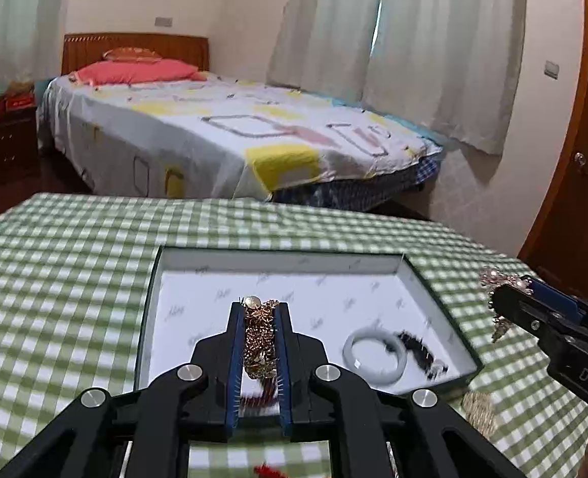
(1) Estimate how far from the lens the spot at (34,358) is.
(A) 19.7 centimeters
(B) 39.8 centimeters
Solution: (A)
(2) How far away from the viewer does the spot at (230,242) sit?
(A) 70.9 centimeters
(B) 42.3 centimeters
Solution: (B)
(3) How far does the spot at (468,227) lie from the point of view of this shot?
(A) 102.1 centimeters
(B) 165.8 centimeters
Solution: (B)
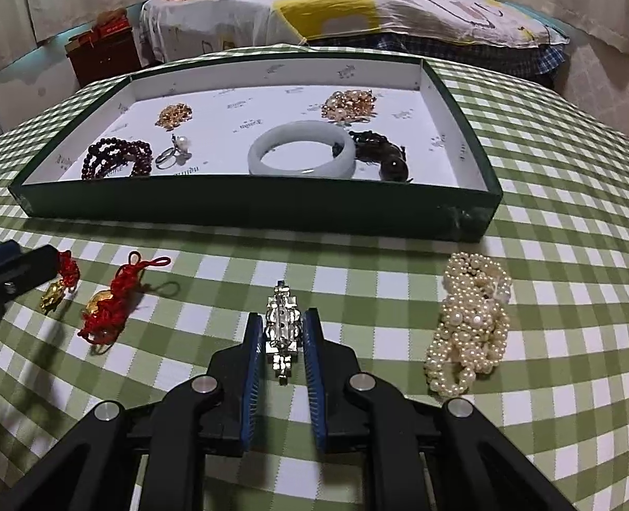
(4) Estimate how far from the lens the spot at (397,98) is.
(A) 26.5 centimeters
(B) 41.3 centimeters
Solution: (A)
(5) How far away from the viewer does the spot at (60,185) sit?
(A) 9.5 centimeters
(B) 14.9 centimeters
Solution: (B)
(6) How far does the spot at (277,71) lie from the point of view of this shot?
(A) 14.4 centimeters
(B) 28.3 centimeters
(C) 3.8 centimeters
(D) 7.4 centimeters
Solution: (B)
